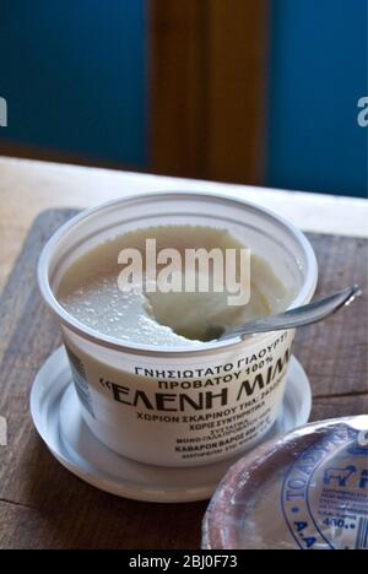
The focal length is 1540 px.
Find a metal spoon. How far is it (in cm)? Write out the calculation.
Pixel: (292, 315)
Edge pixels: (212, 339), (361, 293)
Span in pixels = sqrt((361 - 212)^2 + (339 - 293)^2) = 156 px
True span: about 6.4 cm
Depth = focal length * true span / span in pixels = 1540 * 6.4 / 156 = 63.2 cm
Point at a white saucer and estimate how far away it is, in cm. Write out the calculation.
Pixel: (126, 470)
Edge pixels: (41, 436), (303, 423)
Span in pixels = sqrt((303 - 41)^2 + (436 - 423)^2) = 262 px
True span: about 12.0 cm
Depth = focal length * true span / span in pixels = 1540 * 12.0 / 262 = 70.5 cm
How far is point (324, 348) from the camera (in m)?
0.762
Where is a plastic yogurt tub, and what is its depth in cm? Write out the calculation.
Pixel: (188, 377)
Edge pixels: (176, 465), (185, 193)
Span in pixels = sqrt((185 - 176)^2 + (465 - 193)^2) = 272 px
True span: about 11.9 cm
Depth = focal length * true span / span in pixels = 1540 * 11.9 / 272 = 67.4 cm
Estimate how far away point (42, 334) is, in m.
0.772
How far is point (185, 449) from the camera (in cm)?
67.7
